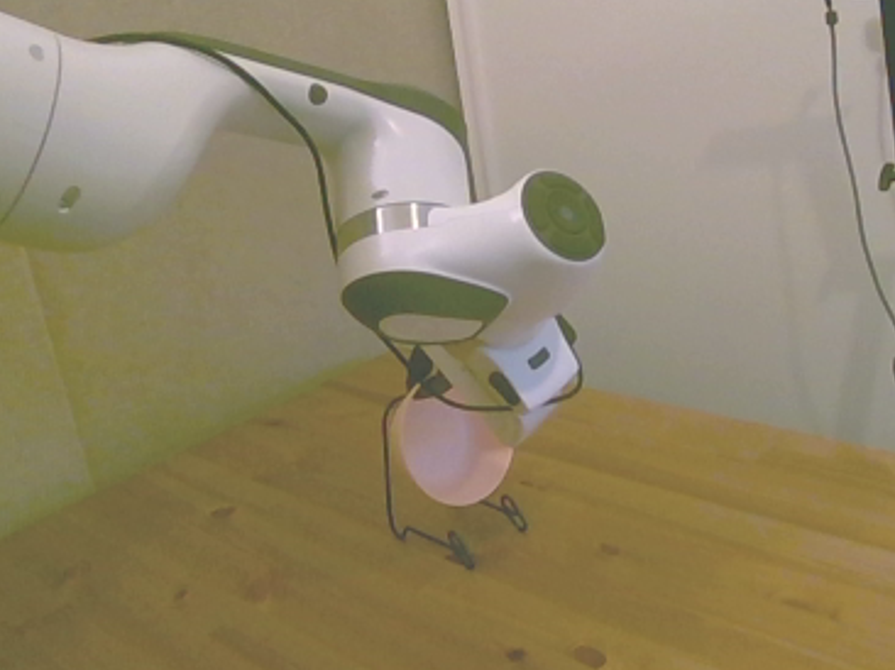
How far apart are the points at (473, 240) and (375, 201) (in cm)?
7.1
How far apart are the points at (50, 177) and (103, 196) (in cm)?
2.7
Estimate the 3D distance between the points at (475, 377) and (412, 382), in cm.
12.0
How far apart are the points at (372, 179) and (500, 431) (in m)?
0.271
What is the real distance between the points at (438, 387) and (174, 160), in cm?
41.4
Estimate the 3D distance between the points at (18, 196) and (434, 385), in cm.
46.6
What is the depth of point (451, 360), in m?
0.803
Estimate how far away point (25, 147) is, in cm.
43.6
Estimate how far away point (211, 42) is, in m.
0.564
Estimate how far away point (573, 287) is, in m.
0.650
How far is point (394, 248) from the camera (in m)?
0.612
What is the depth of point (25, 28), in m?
0.454
